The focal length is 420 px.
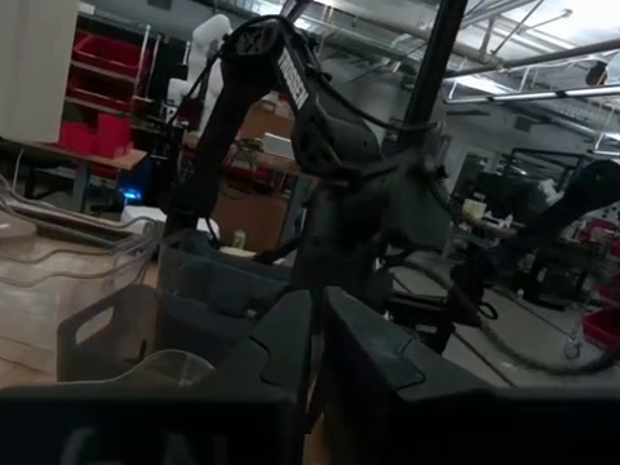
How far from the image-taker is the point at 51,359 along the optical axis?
37.1 centimetres

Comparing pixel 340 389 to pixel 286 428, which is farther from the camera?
pixel 340 389

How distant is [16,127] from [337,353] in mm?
598

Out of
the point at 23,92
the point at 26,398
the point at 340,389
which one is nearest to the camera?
the point at 26,398

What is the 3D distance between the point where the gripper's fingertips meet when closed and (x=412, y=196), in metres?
0.225

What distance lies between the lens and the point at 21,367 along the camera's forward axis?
350mm

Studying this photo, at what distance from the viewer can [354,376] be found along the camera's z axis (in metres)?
0.079

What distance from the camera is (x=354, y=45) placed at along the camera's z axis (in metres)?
4.889

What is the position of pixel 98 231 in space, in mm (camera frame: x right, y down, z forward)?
(-389, -1, 743)

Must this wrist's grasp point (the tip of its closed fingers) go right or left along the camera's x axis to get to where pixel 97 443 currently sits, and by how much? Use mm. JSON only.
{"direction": "left", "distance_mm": 21}

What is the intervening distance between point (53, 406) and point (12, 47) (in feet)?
2.013

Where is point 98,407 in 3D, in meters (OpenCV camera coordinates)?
(-0.017, 0.014, 0.033)

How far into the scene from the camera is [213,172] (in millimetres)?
640

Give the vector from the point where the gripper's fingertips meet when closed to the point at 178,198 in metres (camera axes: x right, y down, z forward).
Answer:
(-0.212, -0.074, 0.542)

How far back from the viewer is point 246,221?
2789mm

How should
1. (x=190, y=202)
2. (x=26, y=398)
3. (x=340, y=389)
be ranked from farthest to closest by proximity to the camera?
(x=190, y=202) → (x=340, y=389) → (x=26, y=398)

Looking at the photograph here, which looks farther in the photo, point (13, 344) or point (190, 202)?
point (190, 202)

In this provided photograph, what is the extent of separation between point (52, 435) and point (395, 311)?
2.871 feet

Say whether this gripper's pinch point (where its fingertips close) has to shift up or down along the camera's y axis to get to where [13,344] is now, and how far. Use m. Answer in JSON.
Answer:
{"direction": "down", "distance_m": 0.085}

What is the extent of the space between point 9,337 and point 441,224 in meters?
0.407

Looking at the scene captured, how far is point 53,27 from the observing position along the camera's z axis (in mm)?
528

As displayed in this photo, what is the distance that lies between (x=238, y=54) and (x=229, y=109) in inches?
3.07

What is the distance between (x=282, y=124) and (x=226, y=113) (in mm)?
1892

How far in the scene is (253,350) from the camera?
7.0cm

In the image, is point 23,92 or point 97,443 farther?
point 23,92

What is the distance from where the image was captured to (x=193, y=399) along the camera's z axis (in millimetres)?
34

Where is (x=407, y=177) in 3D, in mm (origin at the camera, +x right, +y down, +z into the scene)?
(73, -41, 321)
